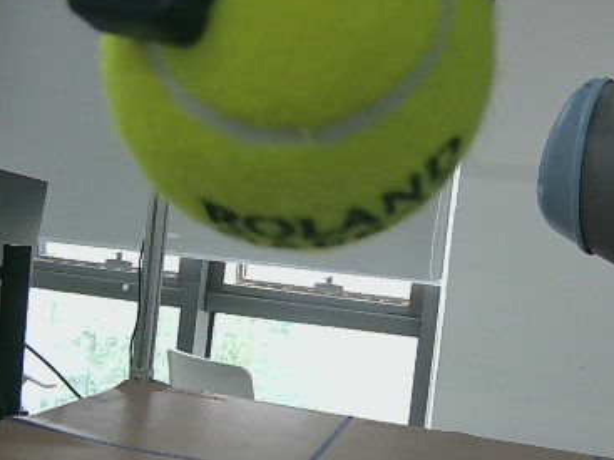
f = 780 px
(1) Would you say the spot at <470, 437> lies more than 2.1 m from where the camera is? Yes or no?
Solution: No
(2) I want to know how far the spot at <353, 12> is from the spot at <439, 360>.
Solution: Close to 239.2 cm.
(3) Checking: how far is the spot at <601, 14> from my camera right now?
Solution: Approximately 240.3 cm.
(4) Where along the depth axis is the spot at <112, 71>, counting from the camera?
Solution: Depth: 12.7 cm.
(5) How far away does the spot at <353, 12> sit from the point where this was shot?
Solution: Roughly 11.5 cm.
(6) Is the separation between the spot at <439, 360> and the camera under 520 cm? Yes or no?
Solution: Yes
